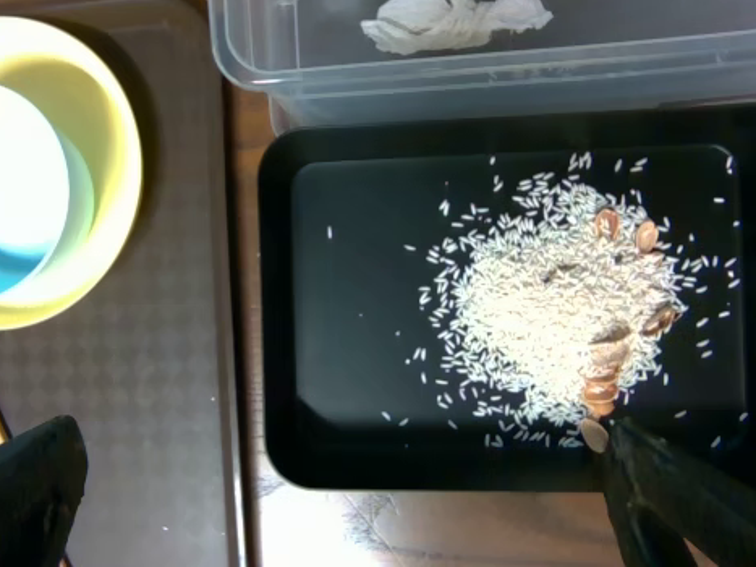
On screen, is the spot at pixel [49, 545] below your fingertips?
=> Yes
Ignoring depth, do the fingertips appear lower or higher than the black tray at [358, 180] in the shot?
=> Lower
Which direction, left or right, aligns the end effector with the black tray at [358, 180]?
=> Right
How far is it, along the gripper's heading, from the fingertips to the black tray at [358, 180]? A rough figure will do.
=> 23 cm
